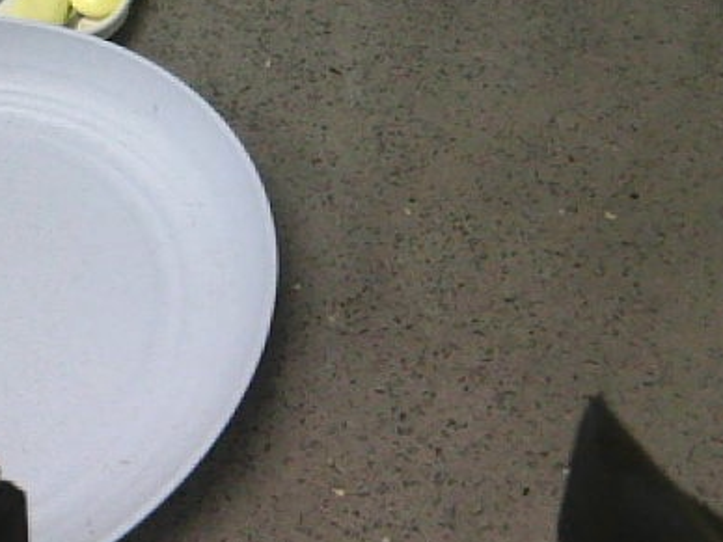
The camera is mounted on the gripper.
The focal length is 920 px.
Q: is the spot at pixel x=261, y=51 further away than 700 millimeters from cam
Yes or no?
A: no
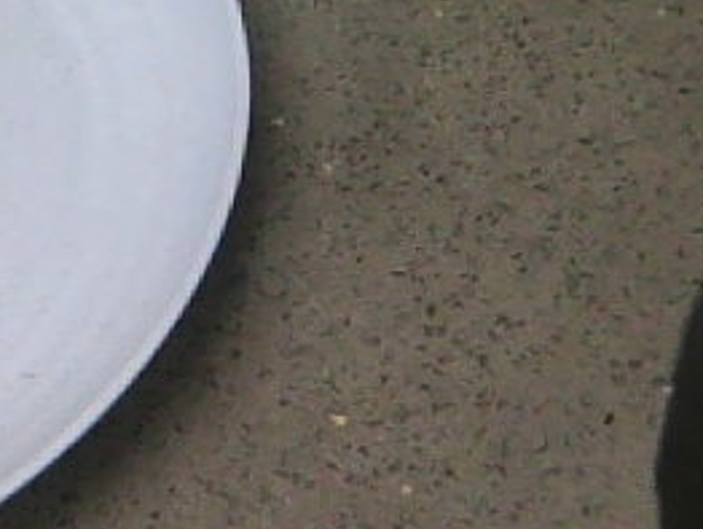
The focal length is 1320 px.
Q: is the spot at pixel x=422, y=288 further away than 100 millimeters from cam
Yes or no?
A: yes
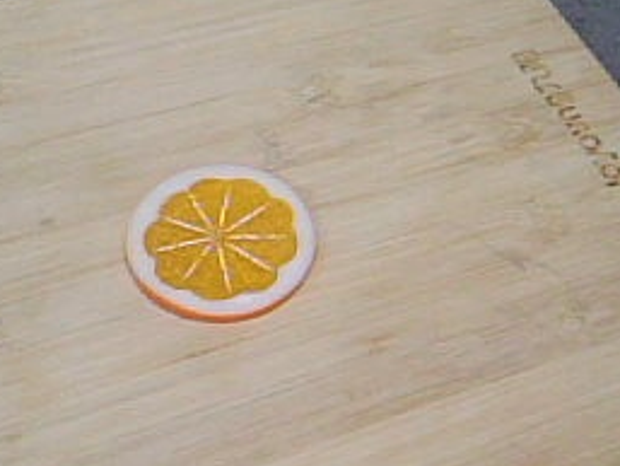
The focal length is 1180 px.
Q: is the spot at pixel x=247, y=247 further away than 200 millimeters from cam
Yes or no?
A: yes
